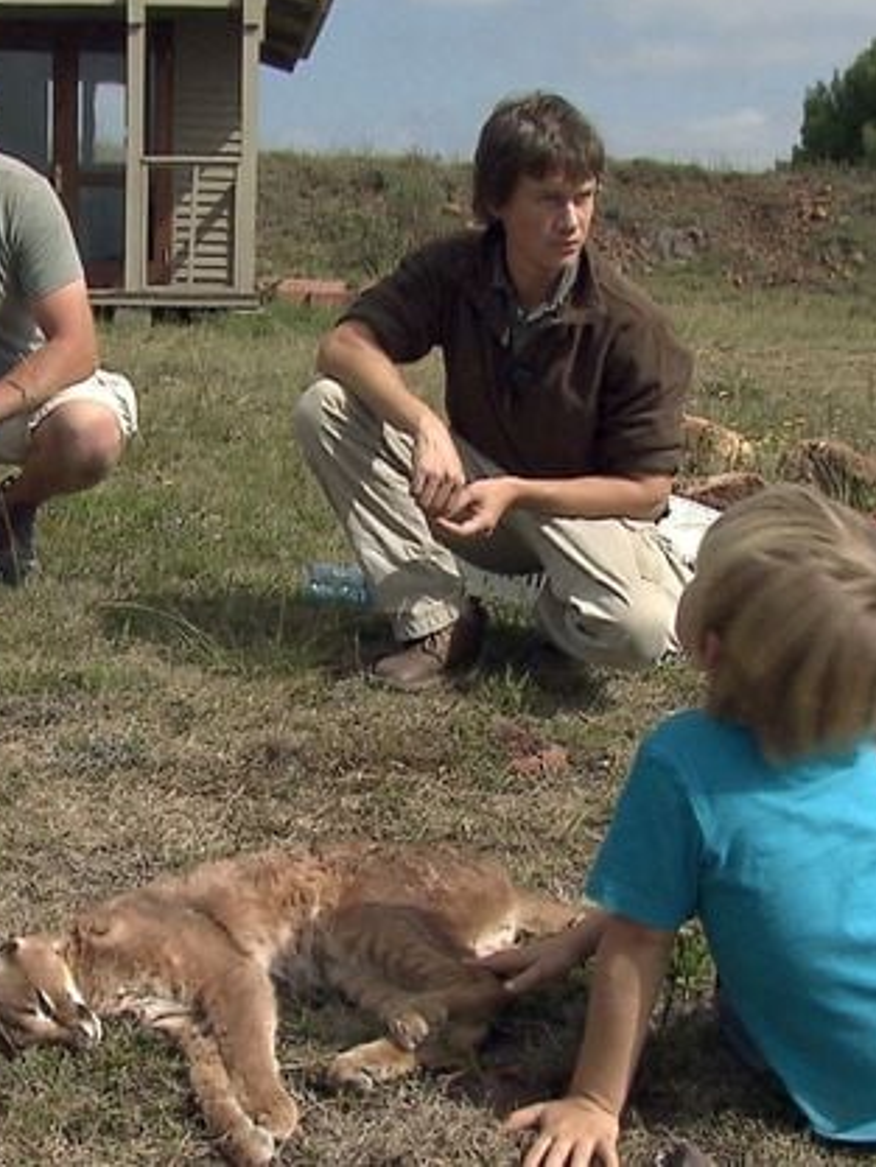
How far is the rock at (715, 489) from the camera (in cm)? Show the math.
Endpoints: (681, 497), (766, 482)
Physical size ≈ 32.7 cm
Size in the image = √((766 - 681)² + (497 - 482)²) = 86 px
Focal length ≈ 1670 px
Distance from the camera = focal length · physical size / size in the image = 1670 · 32.7 / 86 = 635.0 cm
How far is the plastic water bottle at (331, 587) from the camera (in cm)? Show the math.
Endpoints: (303, 580), (369, 591)
Physical size ≈ 21.9 cm
Size in the image = √((369 - 303)² + (591 - 580)²) = 67 px
Distance from the camera = focal length · physical size / size in the image = 1670 · 21.9 / 67 = 545.9 cm
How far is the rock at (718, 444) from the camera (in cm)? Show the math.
Endpoints: (682, 444), (755, 444)
Physical size ≈ 33.5 cm
Size in the image = 755 - 682 = 73 px
Distance from the camera = focal length · physical size / size in the image = 1670 · 33.5 / 73 = 766.4 cm
